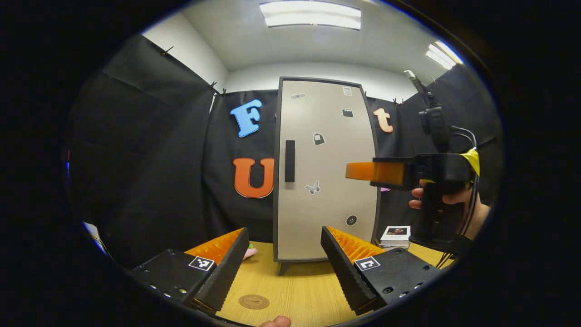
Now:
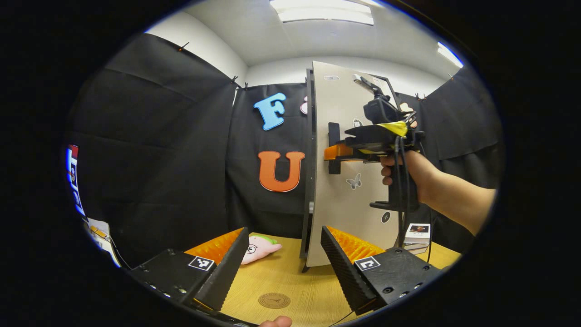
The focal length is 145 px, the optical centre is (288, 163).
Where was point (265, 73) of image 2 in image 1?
[244, 79]
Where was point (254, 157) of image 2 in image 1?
[229, 164]
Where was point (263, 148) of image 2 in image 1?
[238, 155]
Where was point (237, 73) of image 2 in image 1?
[217, 79]
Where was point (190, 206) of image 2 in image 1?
[170, 211]
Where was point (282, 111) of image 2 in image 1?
[257, 117]
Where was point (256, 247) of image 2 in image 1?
hidden
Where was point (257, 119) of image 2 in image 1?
[233, 125]
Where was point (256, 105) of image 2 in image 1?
[232, 112]
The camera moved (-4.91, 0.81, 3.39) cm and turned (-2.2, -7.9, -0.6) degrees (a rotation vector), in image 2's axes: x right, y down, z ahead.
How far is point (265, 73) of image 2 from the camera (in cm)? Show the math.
Same point in image 1: (244, 79)
Lens distortion: too large to triangulate
Depth ≈ 170.4 cm
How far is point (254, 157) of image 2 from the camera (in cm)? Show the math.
Same point in image 1: (229, 164)
Lens distortion: small
With the camera's turn undone = (229, 164) rotated by (2.2, 7.9, 0.6) degrees = (251, 158)
Disparity in x = 251 - 254 = -3 px, too small to triangulate
Depth ≈ 100.3 cm
